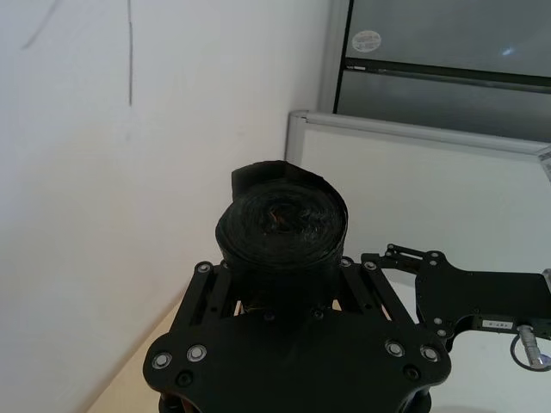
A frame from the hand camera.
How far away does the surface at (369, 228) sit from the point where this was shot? 77 centimeters
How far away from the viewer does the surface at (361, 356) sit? 10 centimeters
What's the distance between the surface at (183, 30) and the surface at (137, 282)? 22 centimeters
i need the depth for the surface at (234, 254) 12 centimeters
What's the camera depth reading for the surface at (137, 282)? 30 centimeters
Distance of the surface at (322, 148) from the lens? 73 centimeters
